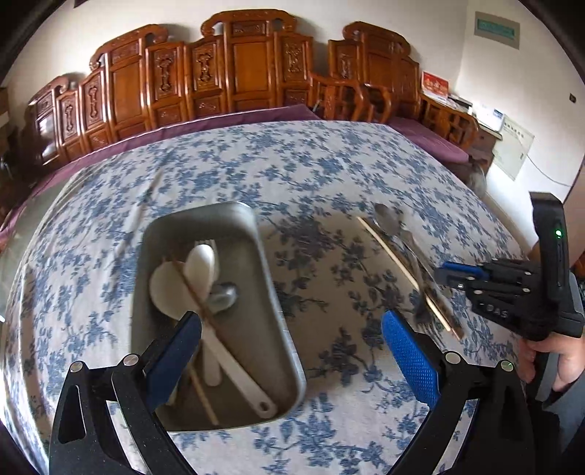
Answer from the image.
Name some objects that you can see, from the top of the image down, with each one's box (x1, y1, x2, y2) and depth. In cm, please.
1. carved wooden armchair: [307, 72, 377, 122], 84.5 cm
2. red box: [422, 72, 449, 100], 106.4 cm
3. gray metal tray: [131, 202, 306, 431], 19.5 cm
4. metal spoon: [374, 203, 453, 299], 29.2 cm
5. metal spoon: [374, 204, 432, 325], 29.1 cm
6. white plastic spoon: [184, 242, 222, 387], 20.3 cm
7. white plastic ladle: [149, 244, 278, 419], 18.2 cm
8. wooden chopstick: [171, 256, 220, 426], 18.3 cm
9. metal spoon: [206, 282, 238, 315], 21.1 cm

